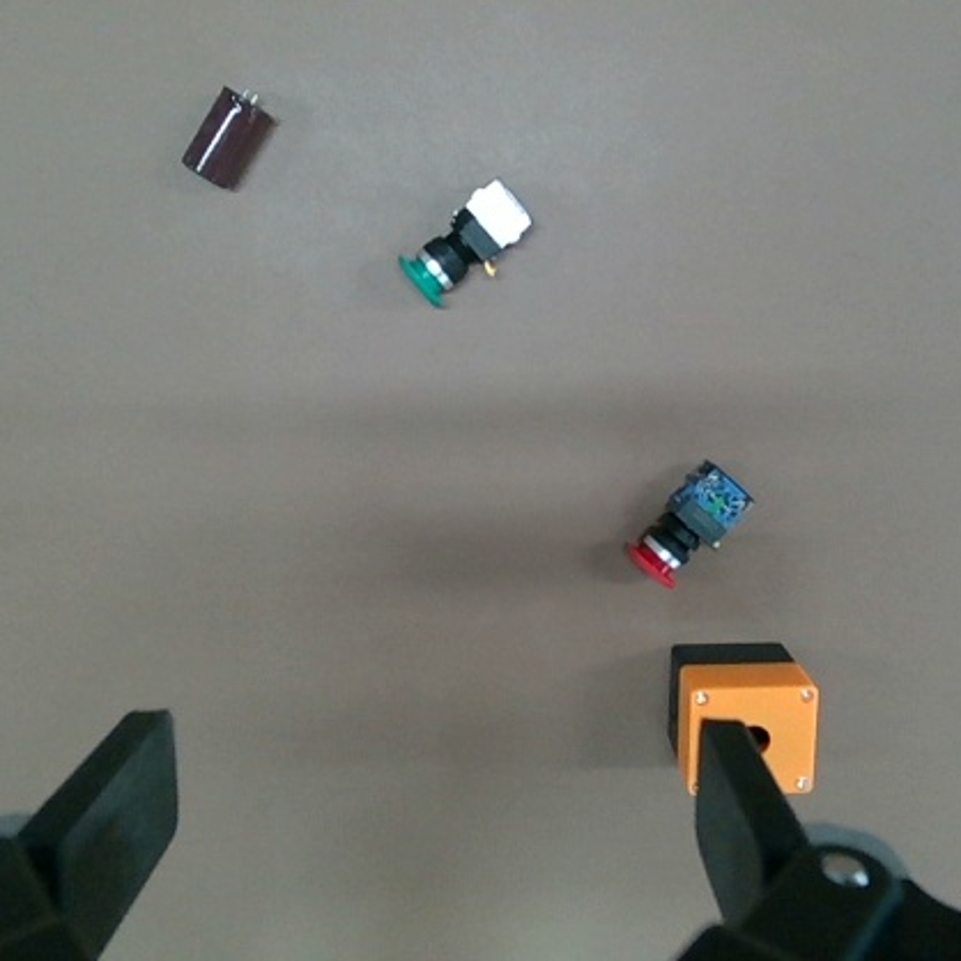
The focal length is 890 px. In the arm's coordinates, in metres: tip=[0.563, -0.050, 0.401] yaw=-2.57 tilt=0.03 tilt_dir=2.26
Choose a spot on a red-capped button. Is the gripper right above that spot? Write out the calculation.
Red-capped button: pixel (686, 525)
Where the gripper would land: (477, 415)
Error right in the image: about 0.130 m
Error up in the image: about -0.068 m
Image right, in the arm's axes = (cos(yaw), sin(yaw)) = (cos(-2.57), sin(-2.57)) = (-0.841, -0.541)
Image up, in the arm's axes = (-sin(yaw), cos(yaw)) = (0.541, -0.841)
Move = error right * image right + error up * image up = 0.130 * (-0.841, -0.541) + (-0.068) * (0.541, -0.841) = (-0.146, -0.013) m
Target = tip + move = (0.563, -0.050) + (-0.146, -0.013) = (0.417, -0.063) m
Length of the move = sqrt((-0.146)^2 + (-0.013)^2) = 0.147 m
Lined up (within 0.02 m)? 0.147 >= 0.02, so no
